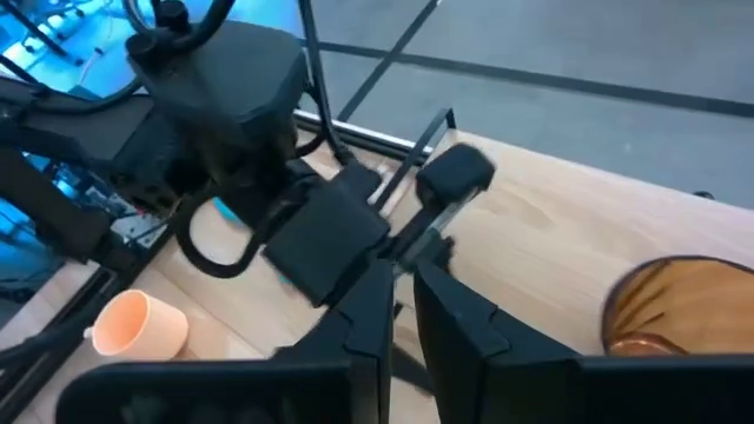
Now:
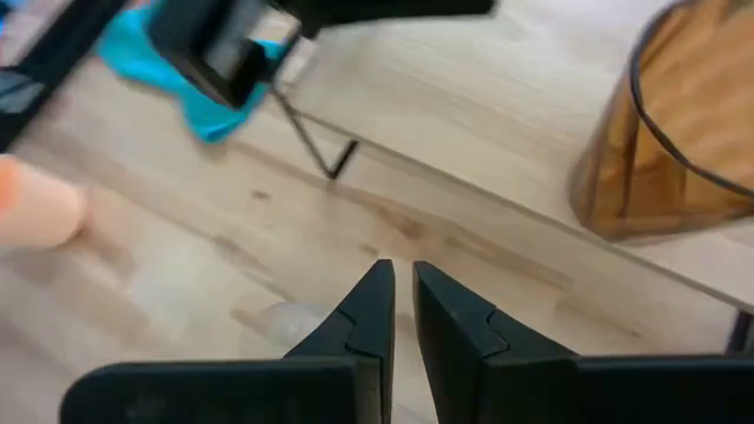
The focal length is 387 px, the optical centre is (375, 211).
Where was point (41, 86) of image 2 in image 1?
[169, 226]
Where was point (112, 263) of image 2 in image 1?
hidden
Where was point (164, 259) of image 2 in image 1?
hidden
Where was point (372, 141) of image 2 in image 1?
hidden
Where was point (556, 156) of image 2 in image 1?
[581, 339]
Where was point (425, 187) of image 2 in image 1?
hidden
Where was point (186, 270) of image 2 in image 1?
hidden
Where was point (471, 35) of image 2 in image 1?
[506, 224]
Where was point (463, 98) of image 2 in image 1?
[499, 280]
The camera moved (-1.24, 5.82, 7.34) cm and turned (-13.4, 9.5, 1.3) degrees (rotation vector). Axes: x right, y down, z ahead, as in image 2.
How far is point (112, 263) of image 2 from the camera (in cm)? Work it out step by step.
Match in image 1: hidden, so can't triangulate
Estimated depth ≈ 44.1 cm
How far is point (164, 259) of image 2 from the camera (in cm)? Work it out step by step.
Match in image 1: hidden, so can't triangulate
Estimated depth ≈ 43.2 cm
